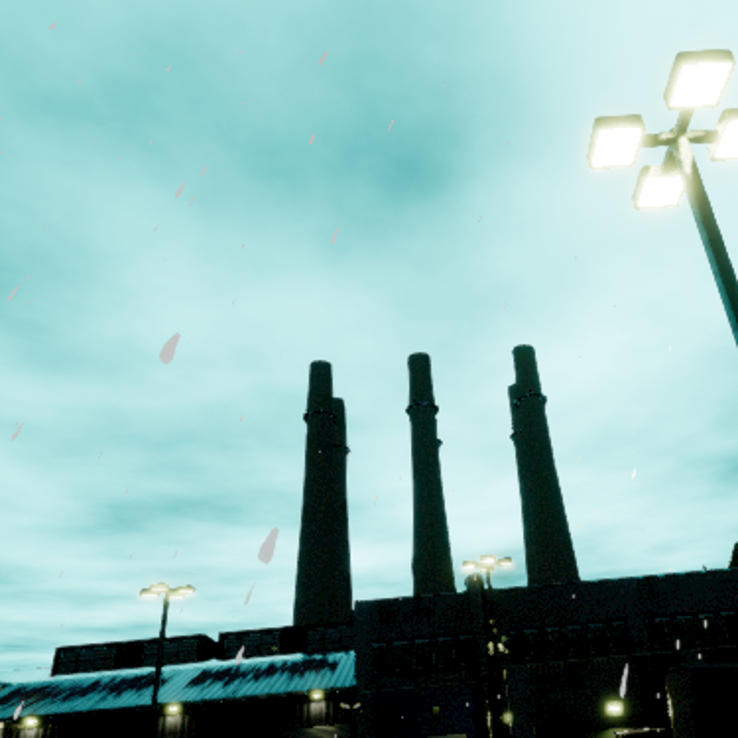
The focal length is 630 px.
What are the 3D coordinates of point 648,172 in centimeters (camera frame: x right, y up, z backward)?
(422, 291, -912)

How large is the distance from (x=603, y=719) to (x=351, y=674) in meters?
17.5

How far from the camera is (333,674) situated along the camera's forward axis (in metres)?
38.7

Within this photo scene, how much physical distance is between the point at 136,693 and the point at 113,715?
17.4 ft

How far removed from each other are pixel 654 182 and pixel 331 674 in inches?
1472

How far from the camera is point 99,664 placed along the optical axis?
48088 millimetres

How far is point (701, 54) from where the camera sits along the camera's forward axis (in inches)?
300

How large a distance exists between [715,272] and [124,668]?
51149 mm

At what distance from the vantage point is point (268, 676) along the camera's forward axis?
39923 mm

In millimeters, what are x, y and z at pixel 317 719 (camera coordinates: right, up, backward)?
(-3121, -23274, -40834)

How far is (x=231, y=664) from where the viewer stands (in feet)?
143

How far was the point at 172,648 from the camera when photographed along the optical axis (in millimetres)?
47816

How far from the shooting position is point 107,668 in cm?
4785

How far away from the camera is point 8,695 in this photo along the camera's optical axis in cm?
4262

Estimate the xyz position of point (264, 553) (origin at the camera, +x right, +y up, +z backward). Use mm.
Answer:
(-169, -322, -1095)

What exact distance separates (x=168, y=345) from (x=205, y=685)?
43.9 m

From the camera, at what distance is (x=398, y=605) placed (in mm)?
36822
